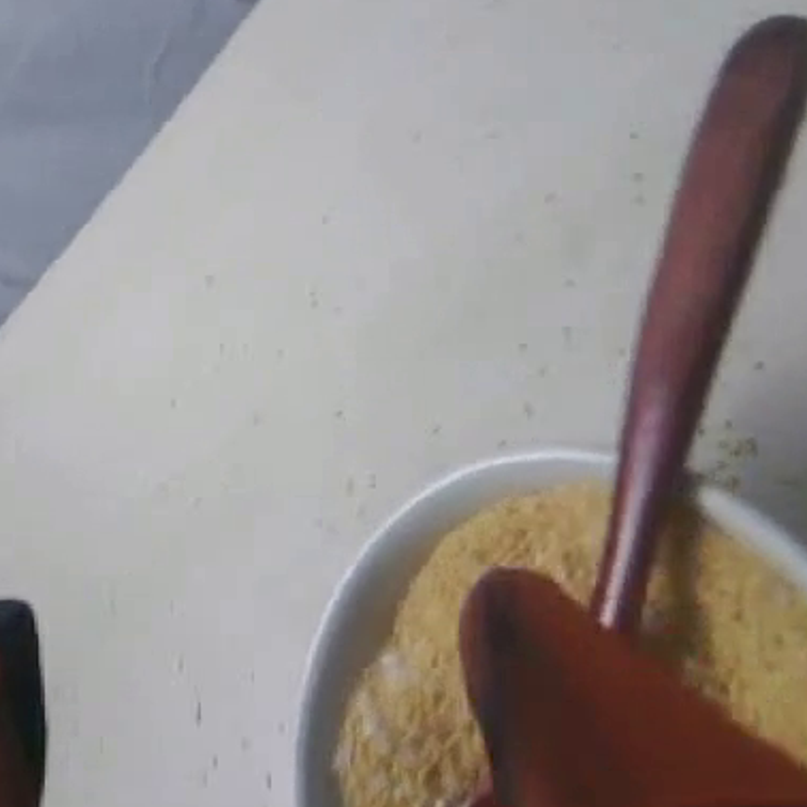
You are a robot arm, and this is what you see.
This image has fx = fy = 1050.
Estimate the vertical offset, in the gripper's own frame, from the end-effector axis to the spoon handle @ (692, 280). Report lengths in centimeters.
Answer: up 3.5
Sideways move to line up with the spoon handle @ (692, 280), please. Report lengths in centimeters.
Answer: right 6.2
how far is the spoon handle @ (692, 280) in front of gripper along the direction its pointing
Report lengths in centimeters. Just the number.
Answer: 4.5
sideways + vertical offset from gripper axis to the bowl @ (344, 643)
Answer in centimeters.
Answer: right 1.8 and down 4.9
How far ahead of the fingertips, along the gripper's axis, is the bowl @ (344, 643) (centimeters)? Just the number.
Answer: 8.0
